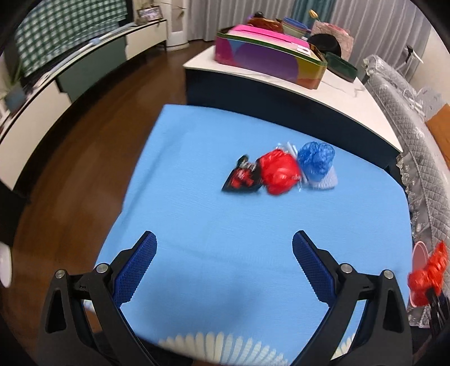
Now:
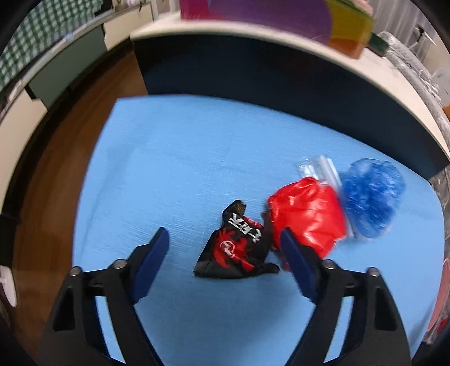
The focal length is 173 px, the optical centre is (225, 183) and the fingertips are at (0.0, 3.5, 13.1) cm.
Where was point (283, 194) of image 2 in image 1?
[266, 155]
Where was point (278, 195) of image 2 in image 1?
[264, 156]
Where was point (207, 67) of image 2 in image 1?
[228, 93]
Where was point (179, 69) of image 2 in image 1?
[211, 92]
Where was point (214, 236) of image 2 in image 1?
[233, 172]
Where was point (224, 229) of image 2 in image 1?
[238, 168]
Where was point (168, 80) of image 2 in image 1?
[203, 97]
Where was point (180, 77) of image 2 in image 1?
[211, 96]
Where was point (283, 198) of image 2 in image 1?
[266, 157]
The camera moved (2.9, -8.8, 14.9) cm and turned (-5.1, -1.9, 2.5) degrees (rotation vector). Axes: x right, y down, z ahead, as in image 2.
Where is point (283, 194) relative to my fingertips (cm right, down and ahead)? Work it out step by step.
Same point in image 1: (266, 155)
Lens distortion: small
Without the rotation = (266, 155) rotated by (5.1, 1.9, -2.5) degrees = (271, 137)
Parallax in y = 137 − 194 = -57 px
Pixels from centre = 137 − 183 = -46 px
Depth = (focal length × move down − pixels from centre × move ahead) / parallax = (173 × (-8.8) − (-46) × 14.9) / (-57) = (-1522.4 − (-685.4)) / (-57) = -837 / (-57) = 14.7 cm
Right of the camera ≈ 5.1 cm
Down from the camera ≈ 0.9 cm
From the fingertips = (right, down, depth) − fingertips = (5.1, 0.9, 14.7) − (0.0, 3.5, 13.1) = (5.1, -2.6, 1.6) cm
Between the fingers? no
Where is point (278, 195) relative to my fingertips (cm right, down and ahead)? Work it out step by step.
Same point in image 1: (264, 156)
Lens distortion: small
Without the rotation = (264, 156) rotated by (5.1, 1.9, -2.5) degrees = (269, 138)
Parallax in y = 138 − 195 = -57 px
Pixels from centre = 138 − 183 = -45 px
Depth = (focal length × move down − pixels from centre × move ahead) / parallax = (173 × (-8.8) − (-45) × 14.9) / (-57) = (-1522.4 − (-670.5)) / (-57) = -851.9 / (-57) = 14.9 cm
Right of the camera ≈ 4.7 cm
Down from the camera ≈ 1.1 cm
From the fingertips = (right, down, depth) − fingertips = (4.7, 1.1, 14.9) − (0.0, 3.5, 13.1) = (4.7, -2.4, 1.8) cm
Between the fingers? no
